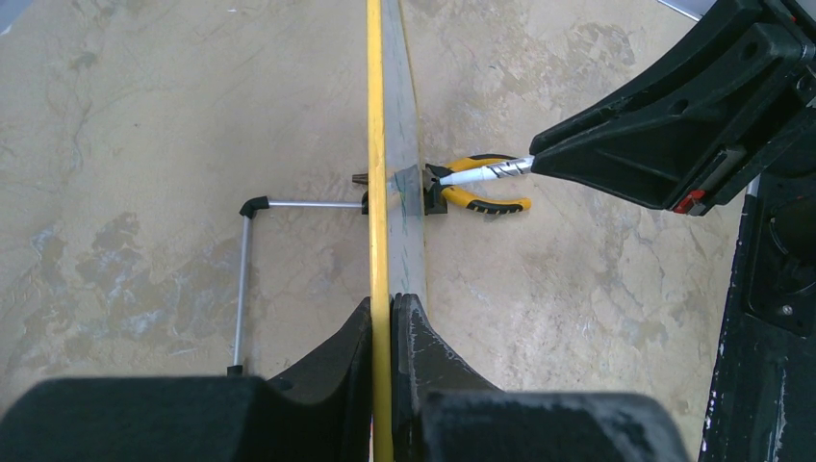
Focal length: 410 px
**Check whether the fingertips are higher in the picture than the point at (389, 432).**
Yes

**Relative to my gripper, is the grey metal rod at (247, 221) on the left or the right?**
Left

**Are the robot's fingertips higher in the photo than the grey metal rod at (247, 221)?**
No

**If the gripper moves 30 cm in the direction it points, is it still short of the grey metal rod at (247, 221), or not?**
No

